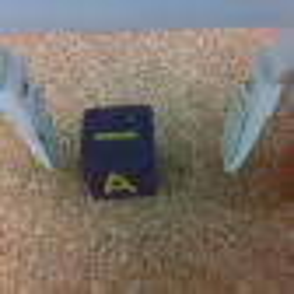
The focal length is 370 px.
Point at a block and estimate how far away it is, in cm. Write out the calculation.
Location: (117, 155)
Endpoints: (119, 106), (119, 194)
Span in pixels = 194 - 106 = 88 px
Actual span ≈ 4.3 cm
Distance = focal length · actual span / span in pixels = 370 · 4.3 / 88 = 18.1 cm
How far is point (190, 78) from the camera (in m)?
0.24
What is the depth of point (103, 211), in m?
0.19
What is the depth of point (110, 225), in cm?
18.8
